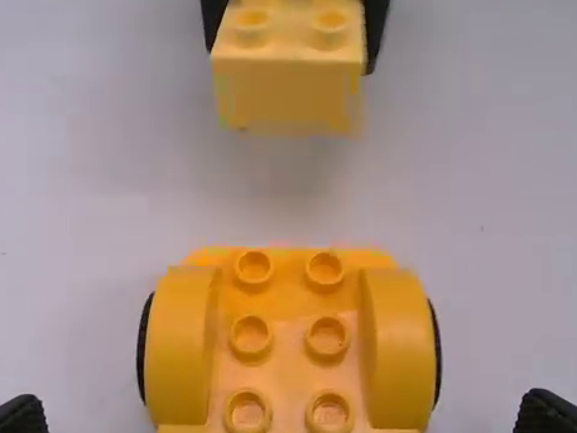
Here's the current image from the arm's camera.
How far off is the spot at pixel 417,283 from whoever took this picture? The camera is 10.4 centimetres from the spot at pixel 417,283.
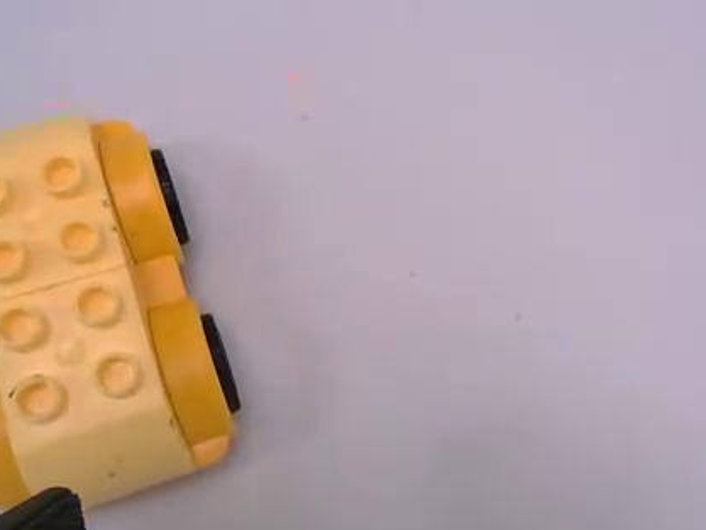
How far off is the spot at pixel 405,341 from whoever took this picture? The camera is 19.4 centimetres from the spot at pixel 405,341.
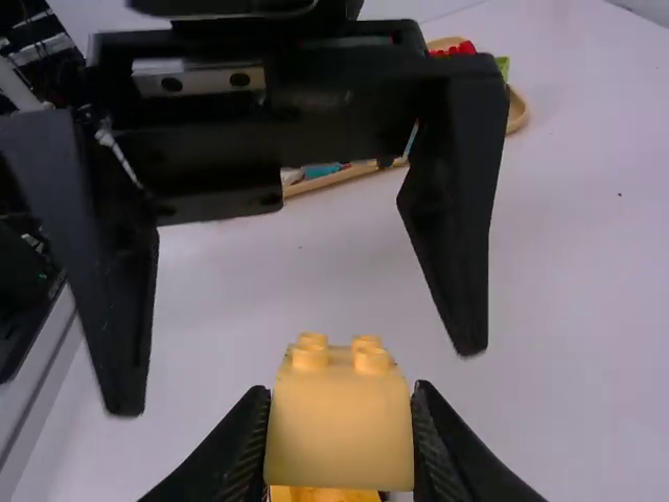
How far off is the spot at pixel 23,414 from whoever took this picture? The camera is 31.4 centimetres from the spot at pixel 23,414.
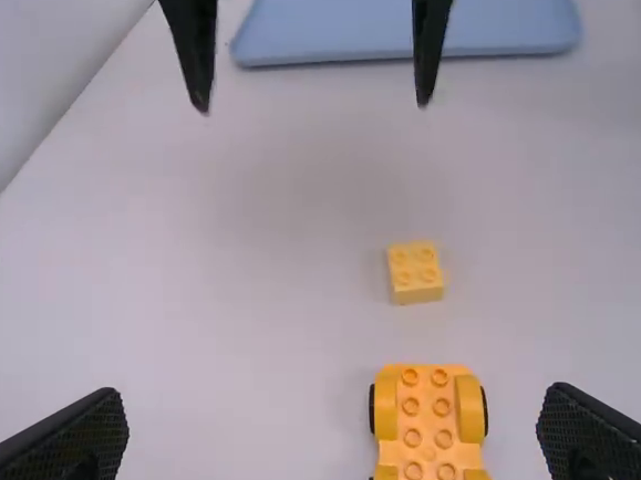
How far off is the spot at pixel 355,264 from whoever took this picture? The camera is 31.2 centimetres from the spot at pixel 355,264.
